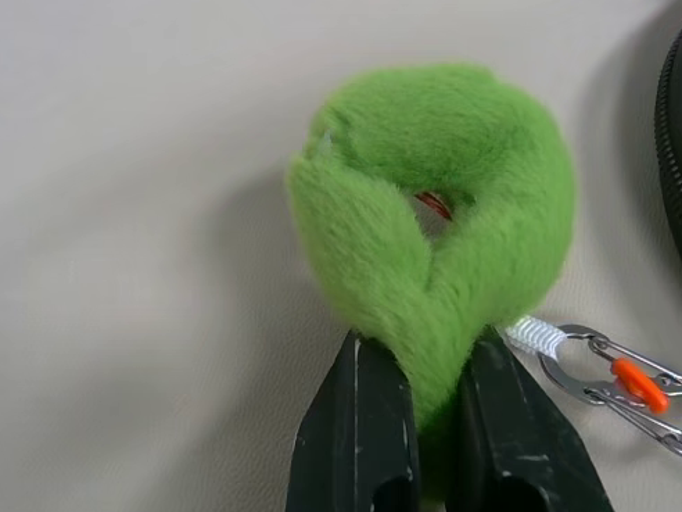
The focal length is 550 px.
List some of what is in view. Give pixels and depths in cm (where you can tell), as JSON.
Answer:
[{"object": "small silver clip", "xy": [624, 389], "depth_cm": 9.4}, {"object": "fuzzy green ring tag", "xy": [438, 214]}]

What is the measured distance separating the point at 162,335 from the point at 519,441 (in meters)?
0.072

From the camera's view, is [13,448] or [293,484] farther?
[13,448]

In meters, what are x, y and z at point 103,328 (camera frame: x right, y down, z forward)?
(-0.047, 0.014, 0.109)

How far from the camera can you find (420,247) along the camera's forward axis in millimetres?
79

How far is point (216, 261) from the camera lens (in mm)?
113

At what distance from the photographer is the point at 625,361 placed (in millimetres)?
94

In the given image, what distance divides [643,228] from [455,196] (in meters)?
0.053

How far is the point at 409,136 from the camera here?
0.286 feet

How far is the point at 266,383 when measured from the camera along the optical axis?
100mm

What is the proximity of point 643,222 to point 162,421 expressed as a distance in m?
0.106

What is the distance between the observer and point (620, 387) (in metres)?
0.094

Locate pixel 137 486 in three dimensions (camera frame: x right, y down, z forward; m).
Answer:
(-0.035, 0.040, 0.093)

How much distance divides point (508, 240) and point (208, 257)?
0.062 meters

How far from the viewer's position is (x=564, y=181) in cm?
8.6

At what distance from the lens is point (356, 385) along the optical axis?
0.069 metres

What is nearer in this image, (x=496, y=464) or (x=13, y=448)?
(x=496, y=464)

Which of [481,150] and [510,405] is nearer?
[510,405]
